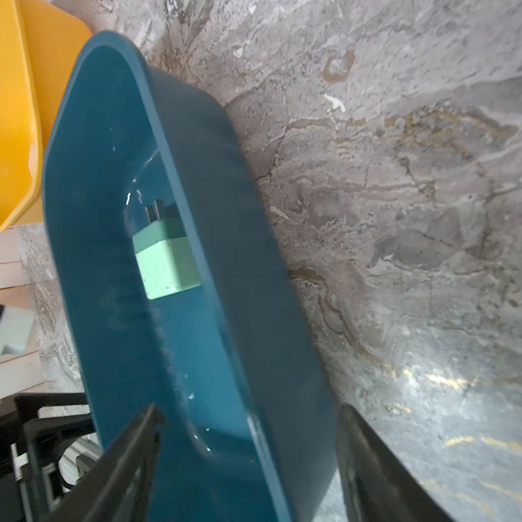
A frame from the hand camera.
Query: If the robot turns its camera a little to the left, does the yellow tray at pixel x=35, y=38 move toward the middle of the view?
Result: yes
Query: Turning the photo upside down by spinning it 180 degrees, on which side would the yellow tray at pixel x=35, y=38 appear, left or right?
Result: right
